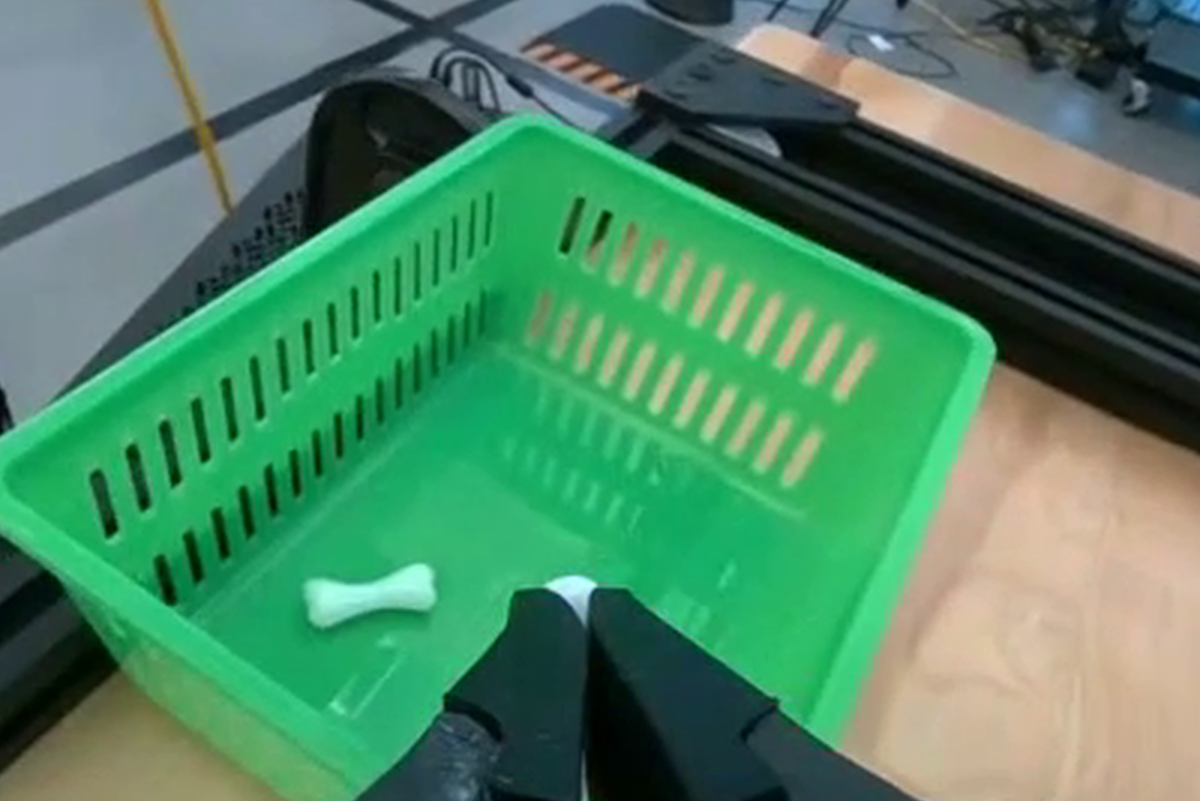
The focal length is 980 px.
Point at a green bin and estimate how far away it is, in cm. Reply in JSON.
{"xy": [496, 412], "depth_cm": 22.8}
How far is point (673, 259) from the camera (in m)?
0.210
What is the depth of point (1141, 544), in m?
0.236
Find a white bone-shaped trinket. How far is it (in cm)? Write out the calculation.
Location: (370, 595)
Endpoints: (304, 605), (435, 588)
Apparent size = √((435 - 304)² + (605 - 588)²) = 132 px
Actual size ≈ 2.5 cm
Distance = focal length · actual size / apparent size = 980 · 2.5 / 132 = 18.6 cm
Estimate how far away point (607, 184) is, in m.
0.210
